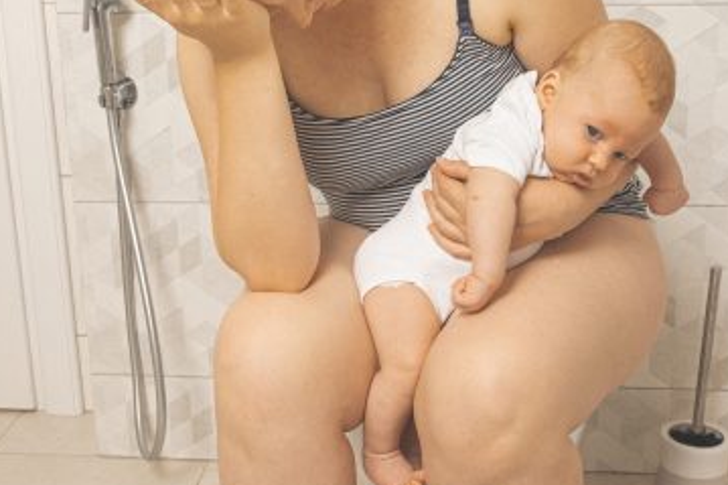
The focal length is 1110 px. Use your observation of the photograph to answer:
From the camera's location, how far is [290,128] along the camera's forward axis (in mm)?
1096

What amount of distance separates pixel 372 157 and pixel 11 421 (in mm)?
1095

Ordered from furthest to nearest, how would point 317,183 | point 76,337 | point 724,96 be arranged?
point 76,337 > point 724,96 > point 317,183

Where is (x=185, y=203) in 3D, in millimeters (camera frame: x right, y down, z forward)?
(-281, -60, 1731)

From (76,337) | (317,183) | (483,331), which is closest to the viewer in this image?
(483,331)

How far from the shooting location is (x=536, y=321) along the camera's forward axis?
1.04m

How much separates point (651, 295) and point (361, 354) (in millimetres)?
313

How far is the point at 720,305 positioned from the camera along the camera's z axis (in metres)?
1.70

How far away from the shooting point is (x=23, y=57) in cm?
182

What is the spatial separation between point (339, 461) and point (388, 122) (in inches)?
14.5

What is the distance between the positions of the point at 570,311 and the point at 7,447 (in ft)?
3.96

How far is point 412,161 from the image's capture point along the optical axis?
4.06 ft

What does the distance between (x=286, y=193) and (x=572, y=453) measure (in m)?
0.38

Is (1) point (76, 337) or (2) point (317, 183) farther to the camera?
(1) point (76, 337)

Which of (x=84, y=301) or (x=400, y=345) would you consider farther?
(x=84, y=301)

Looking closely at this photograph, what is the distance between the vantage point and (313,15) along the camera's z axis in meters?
1.16

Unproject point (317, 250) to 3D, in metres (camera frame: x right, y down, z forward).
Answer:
(-0.05, 0.01, 1.14)

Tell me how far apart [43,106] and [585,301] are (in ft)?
3.63

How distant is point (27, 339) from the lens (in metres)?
1.99

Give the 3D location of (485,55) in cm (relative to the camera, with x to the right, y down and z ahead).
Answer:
(13, -20, 119)

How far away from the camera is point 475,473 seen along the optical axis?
3.31 feet

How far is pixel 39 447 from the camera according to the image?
6.24 feet

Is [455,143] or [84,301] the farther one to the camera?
[84,301]
